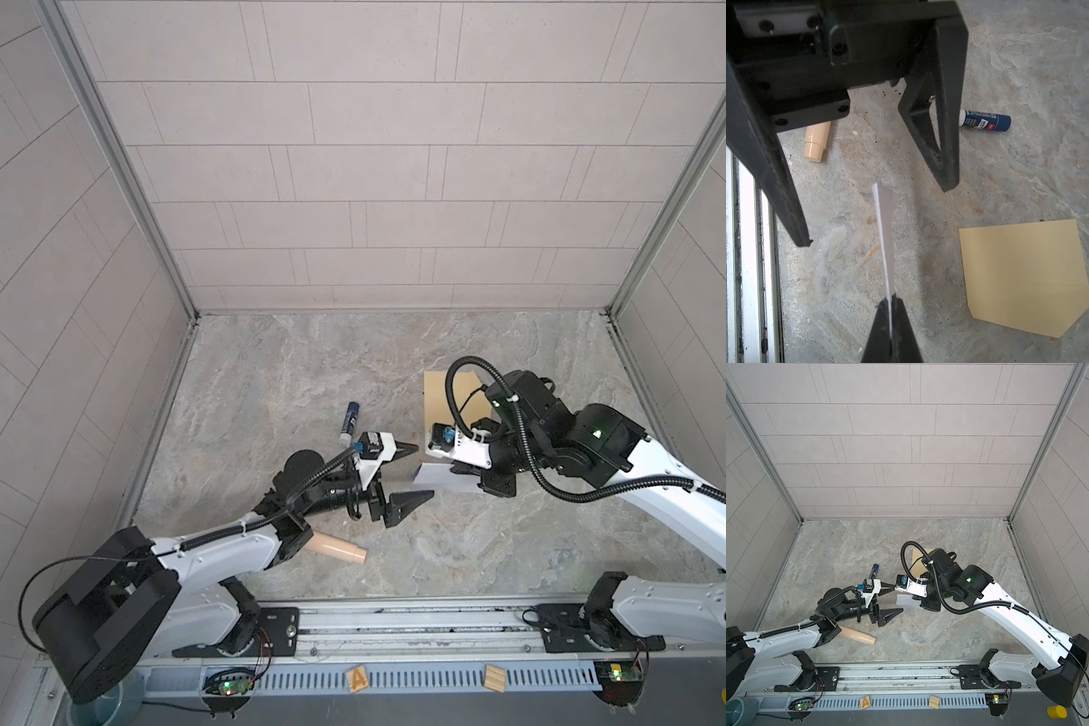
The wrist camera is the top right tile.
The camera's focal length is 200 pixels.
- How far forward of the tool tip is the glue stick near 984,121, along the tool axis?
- 29.5 centimetres.
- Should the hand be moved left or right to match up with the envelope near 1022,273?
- Right.
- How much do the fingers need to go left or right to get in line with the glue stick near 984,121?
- Right: 16.3 centimetres.
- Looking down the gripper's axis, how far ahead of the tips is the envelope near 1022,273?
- 18.2 centimetres.
